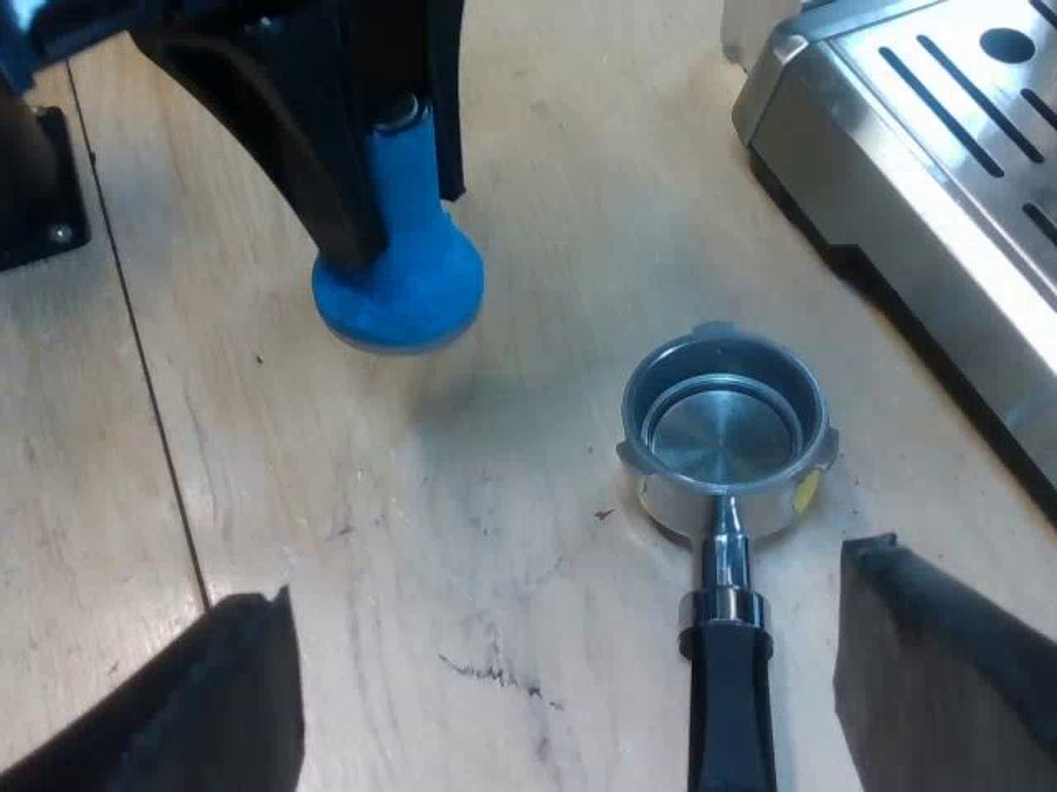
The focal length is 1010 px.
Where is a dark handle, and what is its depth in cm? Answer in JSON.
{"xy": [732, 743], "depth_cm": 26.0}
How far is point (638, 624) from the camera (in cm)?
30.3
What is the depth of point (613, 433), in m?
0.337
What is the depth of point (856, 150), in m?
0.332
